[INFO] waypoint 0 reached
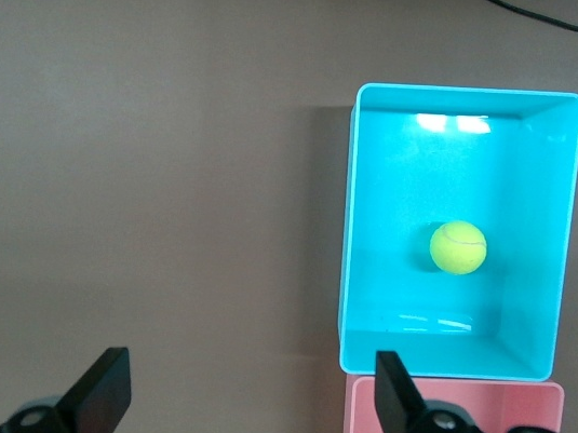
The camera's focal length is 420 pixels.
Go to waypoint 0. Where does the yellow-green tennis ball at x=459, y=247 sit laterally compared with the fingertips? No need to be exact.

22 cm to the right.

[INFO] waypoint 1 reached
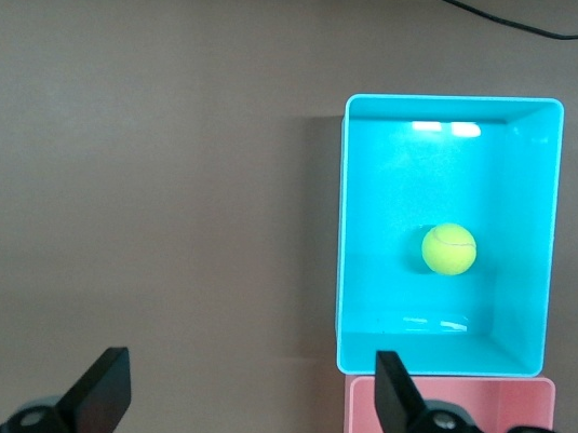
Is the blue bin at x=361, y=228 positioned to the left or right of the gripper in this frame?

Right.

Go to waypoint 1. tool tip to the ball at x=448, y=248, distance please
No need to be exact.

41 cm.

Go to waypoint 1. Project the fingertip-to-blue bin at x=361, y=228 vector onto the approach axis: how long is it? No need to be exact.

41 cm.

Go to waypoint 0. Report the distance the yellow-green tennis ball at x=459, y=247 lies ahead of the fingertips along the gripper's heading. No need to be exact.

33 cm.

